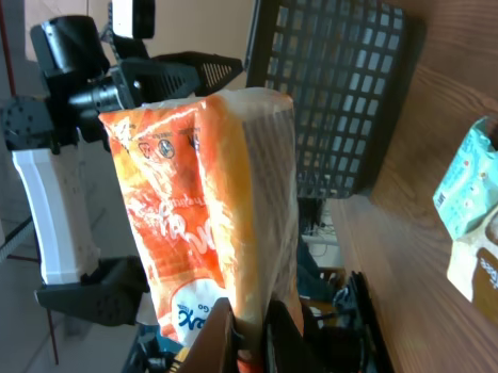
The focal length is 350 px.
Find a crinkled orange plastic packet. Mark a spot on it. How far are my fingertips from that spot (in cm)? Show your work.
Where the fingertips would meet: pixel (259, 317), depth ≈ 9.5 cm
Crinkled orange plastic packet: pixel (203, 149), depth ≈ 8.1 cm
Ahead = object depth − fingertip depth = 8.1 − 9.5 = -1.4 cm
Right of the fingertips ≈ -1.3 cm
Down from the fingertips ≈ -4.4 cm
Total distance = √(ahead² + right² + down²) = √((-1.4)² + (-1.3)² + (-4.4)²) = 4.8 cm
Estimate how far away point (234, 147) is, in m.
0.079
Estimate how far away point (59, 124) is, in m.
0.412
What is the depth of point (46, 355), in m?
3.786
